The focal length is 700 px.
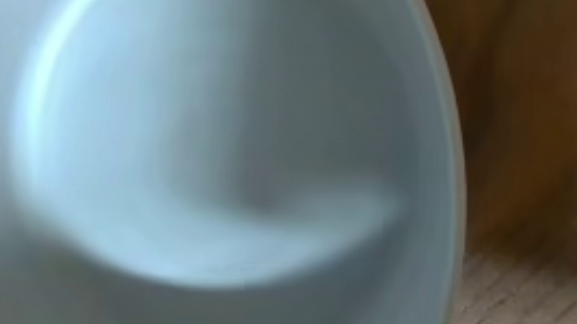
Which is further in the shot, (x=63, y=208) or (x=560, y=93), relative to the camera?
(x=63, y=208)

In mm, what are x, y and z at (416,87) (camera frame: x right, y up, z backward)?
(23, 13, -121)

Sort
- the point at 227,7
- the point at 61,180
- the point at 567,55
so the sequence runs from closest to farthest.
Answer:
the point at 567,55
the point at 227,7
the point at 61,180

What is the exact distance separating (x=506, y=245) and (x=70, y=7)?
10.1 centimetres

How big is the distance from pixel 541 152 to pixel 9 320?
109 millimetres

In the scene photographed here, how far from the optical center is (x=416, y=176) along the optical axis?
0.124m

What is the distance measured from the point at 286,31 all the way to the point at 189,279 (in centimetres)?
5.5

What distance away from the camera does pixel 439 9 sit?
0.125 m

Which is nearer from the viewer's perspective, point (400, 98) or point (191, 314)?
point (400, 98)

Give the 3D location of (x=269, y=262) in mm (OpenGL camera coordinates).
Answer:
(-3, -20, -142)

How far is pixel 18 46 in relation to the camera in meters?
0.153

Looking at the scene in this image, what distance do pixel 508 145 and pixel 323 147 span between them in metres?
0.035

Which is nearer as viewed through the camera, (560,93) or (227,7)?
(560,93)

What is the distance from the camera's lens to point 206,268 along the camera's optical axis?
0.148 metres

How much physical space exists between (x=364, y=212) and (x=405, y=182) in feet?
0.034

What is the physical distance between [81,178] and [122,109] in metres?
0.019

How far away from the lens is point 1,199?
6.20 inches

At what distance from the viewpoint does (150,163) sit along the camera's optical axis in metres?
0.152

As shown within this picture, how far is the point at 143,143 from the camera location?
0.498 ft

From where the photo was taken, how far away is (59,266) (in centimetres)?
15.9

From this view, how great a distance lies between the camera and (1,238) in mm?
156

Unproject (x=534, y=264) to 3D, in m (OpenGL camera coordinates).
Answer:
(0.044, -0.018, -0.122)

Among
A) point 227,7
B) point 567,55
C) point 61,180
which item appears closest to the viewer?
point 567,55
